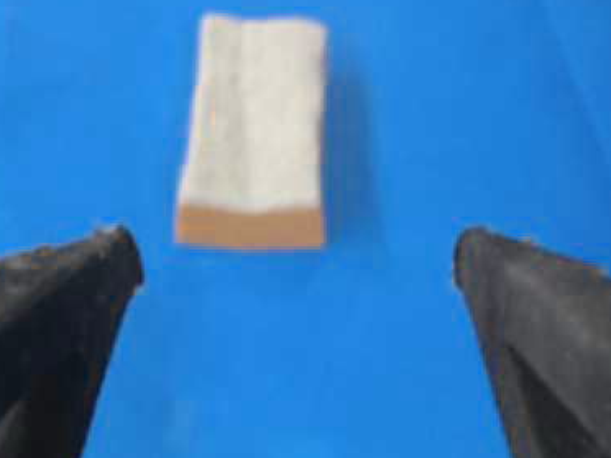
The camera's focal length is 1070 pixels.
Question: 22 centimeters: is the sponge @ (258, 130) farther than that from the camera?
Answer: yes

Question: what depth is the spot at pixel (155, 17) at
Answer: The depth is 51.1 centimeters.

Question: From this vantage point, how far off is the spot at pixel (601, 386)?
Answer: About 9.9 centimeters from the camera.

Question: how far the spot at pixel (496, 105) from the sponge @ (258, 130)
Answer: About 11.4 centimeters apart.

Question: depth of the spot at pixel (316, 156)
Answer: About 42.4 centimeters from the camera.

